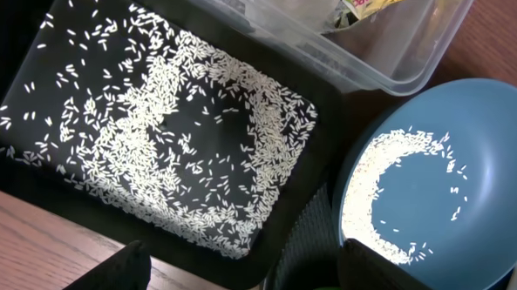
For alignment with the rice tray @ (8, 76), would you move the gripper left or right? Left
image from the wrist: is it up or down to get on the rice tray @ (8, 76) Up
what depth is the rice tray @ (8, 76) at Roughly 23.0 centimeters
